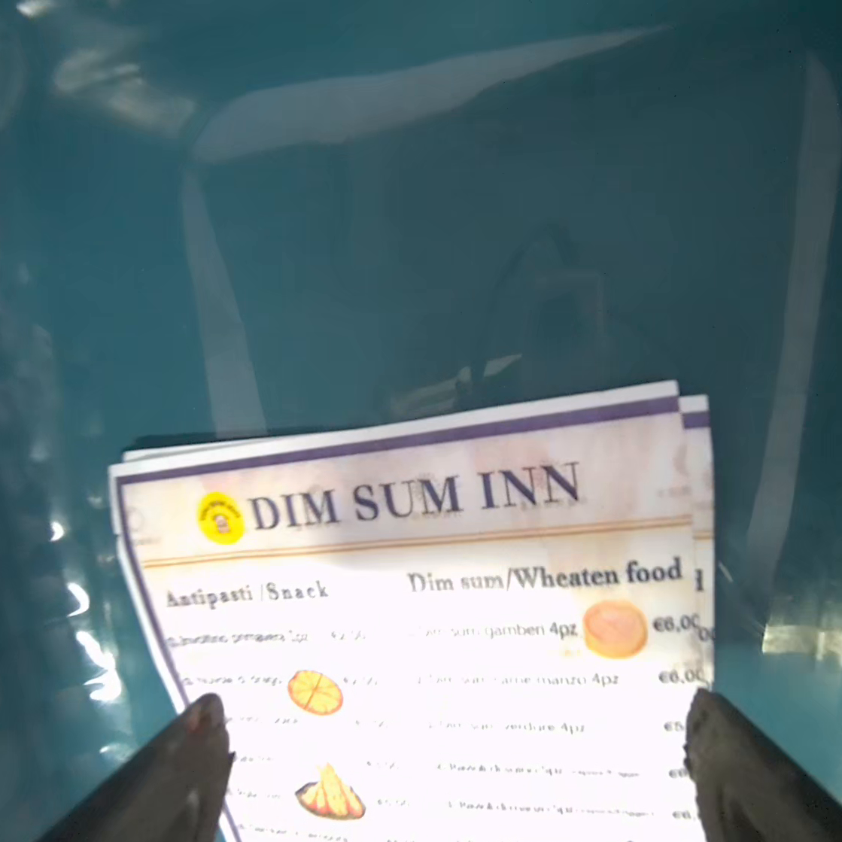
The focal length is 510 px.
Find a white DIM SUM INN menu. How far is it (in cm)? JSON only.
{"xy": [433, 594], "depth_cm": 12.2}
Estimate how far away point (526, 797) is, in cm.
13.2
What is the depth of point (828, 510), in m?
0.103
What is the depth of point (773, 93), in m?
0.084
